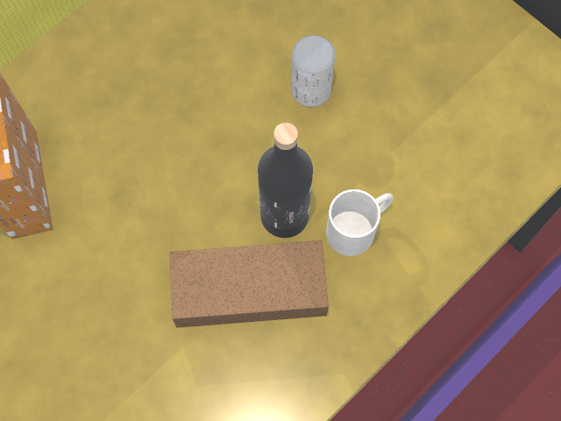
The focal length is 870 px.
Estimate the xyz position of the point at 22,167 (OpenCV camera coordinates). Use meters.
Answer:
(-0.366, -0.062, 1.229)

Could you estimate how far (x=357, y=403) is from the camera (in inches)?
80.81

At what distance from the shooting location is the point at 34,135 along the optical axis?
1.386 m

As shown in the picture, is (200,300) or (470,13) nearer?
(200,300)

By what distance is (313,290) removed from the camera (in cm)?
126.0

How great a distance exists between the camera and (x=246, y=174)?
54.60 inches

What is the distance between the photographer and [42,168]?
4.549 ft

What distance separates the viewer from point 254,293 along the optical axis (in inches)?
49.57

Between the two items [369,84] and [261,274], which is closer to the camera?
[261,274]

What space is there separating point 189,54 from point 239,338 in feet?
1.612

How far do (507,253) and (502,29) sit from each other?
0.838 m

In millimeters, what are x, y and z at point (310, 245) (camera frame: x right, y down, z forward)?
(45, 51, 1284)

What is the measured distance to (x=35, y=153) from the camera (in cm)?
135.6

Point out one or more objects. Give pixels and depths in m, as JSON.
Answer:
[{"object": "bottle", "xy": [285, 184], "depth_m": 1.161}, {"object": "can", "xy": [312, 70], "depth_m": 1.315}]

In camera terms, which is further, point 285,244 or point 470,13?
point 470,13

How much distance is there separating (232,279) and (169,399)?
7.80 inches

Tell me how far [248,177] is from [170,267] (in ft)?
0.682

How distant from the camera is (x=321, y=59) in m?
1.320
